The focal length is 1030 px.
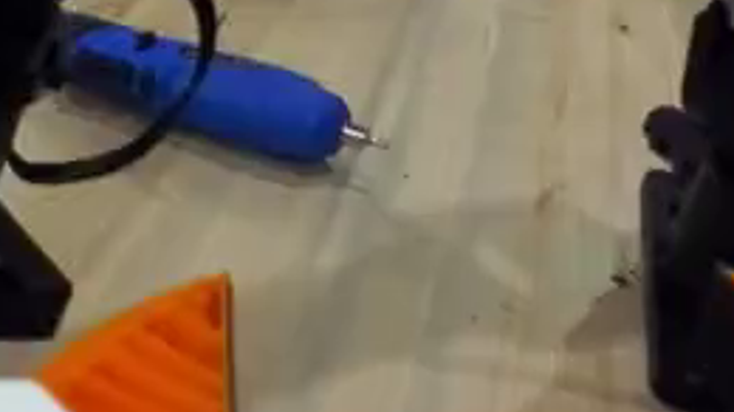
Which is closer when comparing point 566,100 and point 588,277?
point 588,277

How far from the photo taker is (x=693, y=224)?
18.54 inches

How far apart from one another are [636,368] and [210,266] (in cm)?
19.1

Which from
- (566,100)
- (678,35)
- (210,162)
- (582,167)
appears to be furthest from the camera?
(678,35)

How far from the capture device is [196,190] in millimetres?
506

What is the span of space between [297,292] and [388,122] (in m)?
0.185

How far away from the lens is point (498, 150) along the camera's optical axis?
0.611 m

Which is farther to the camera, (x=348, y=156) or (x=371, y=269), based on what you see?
(x=348, y=156)

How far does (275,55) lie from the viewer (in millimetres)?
662

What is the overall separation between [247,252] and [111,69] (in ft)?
0.461

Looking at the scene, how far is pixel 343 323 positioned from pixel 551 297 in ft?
0.360

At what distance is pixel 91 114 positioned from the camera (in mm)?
547

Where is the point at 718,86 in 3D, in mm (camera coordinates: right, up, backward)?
(136, 46, -429)

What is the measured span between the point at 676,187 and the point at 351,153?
0.166 meters

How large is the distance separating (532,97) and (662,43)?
0.179 metres

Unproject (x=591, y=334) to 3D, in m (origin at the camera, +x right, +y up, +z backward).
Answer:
(0.099, -0.058, -0.479)

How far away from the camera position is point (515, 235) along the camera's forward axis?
53.6 centimetres

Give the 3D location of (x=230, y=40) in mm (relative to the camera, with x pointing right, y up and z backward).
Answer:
(-89, 107, -665)

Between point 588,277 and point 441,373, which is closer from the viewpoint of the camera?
point 441,373

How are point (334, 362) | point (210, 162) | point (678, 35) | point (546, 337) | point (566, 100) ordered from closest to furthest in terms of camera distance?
1. point (334, 362)
2. point (546, 337)
3. point (210, 162)
4. point (566, 100)
5. point (678, 35)

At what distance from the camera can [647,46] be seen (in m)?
0.802

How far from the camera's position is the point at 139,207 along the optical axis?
19.04 inches

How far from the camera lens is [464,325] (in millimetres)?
461
